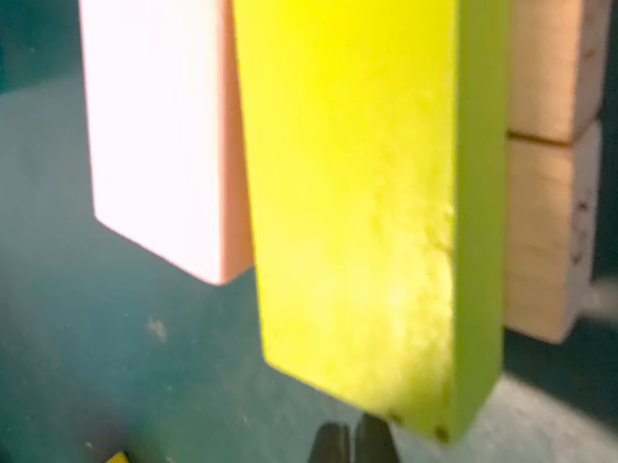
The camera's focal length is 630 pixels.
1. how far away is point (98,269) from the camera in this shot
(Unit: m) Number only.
0.175
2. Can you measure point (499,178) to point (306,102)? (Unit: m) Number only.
0.024
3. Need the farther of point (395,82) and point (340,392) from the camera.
point (340,392)
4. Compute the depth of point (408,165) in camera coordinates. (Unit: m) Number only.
0.067
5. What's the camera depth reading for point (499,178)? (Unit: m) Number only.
0.074
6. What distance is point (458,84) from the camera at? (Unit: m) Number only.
0.061
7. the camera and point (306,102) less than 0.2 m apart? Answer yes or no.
yes
